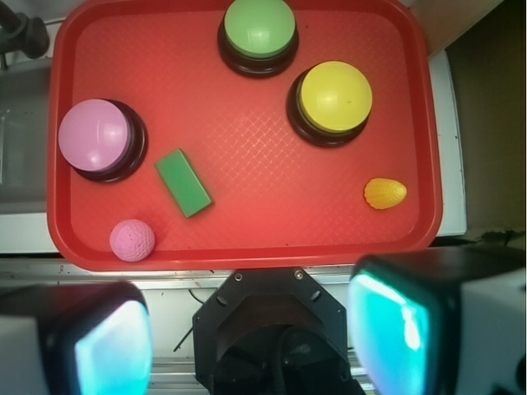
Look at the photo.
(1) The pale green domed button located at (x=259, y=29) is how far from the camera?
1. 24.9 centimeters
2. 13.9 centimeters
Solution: 1.
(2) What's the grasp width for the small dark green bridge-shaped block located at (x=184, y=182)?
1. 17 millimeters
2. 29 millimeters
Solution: 2.
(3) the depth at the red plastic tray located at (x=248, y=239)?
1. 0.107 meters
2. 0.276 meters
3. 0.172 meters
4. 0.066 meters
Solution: 2.
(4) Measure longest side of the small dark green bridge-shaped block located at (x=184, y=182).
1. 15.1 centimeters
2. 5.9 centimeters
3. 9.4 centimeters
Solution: 2.
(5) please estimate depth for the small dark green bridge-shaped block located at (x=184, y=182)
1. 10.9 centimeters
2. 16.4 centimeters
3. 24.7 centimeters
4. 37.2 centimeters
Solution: 3.
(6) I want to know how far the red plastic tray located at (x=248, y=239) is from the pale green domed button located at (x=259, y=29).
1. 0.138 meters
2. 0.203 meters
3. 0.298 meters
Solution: 2.
